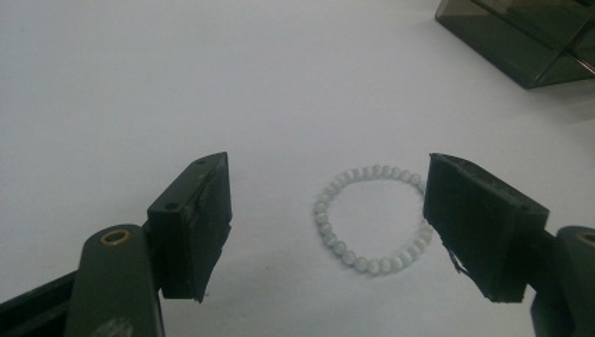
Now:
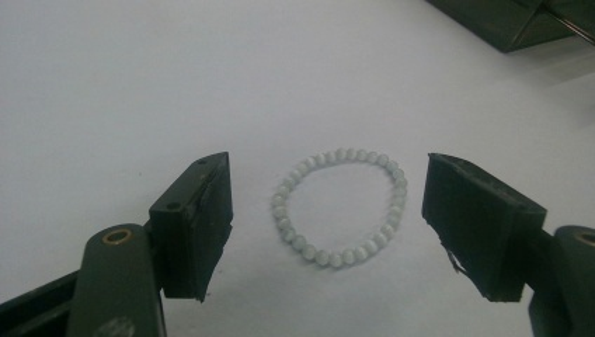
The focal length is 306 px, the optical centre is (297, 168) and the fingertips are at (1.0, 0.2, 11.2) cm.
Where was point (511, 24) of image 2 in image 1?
[534, 63]
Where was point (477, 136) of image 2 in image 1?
[501, 165]
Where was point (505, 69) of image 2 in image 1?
[527, 105]
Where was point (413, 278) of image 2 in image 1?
[443, 291]
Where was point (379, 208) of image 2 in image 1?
[411, 222]
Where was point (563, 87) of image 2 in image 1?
[582, 126]
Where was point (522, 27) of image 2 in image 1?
[546, 67]
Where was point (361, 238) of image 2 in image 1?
[396, 248]
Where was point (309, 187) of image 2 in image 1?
[348, 197]
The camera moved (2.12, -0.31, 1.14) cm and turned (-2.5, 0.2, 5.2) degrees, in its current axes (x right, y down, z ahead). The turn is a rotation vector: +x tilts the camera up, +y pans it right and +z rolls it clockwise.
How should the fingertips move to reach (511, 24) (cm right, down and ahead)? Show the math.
Same point in image 1: (534, 63)
Lens distortion: small, but the shift is too small to rely on once the turn is undone
Estimated depth ≈ 23.7 cm
Right of the camera ≈ 16.8 cm
Down from the camera ≈ -11.3 cm
Offset = (right, down, depth) - fingertips = (16.8, -11.3, 23.7) - (1.0, 0.2, 11.2) = (15.8, -11.5, 12.5) cm
If I closed now, would that point be between the fingertips? no
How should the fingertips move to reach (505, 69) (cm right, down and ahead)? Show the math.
Same point in image 1: (527, 105)
Lens distortion: small
Corrected for the turn = (527, 105) rotated by (2.5, -0.2, -5.2) degrees = (521, 70)
Parallax in x = 521 - 505 = 16 px
Pixels from centre = 521 - 297 = 224 px
Depth = (focal length · move right - pixels from centre · move ahead) / parallax = (306 · 2.12 - 224 · 1.14) / 16 = (648.72 - 255.36) / 16 = 393.36 / 16 = 24.6 cm
Right of the camera ≈ 16.9 cm
Down from the camera ≈ -8.1 cm
Offset = (right, down, depth) - fingertips = (16.9, -8.1, 24.6) - (1.0, 0.2, 11.2) = (15.9, -8.3, 13.4) cm
If I closed now, would that point be between the fingertips? no
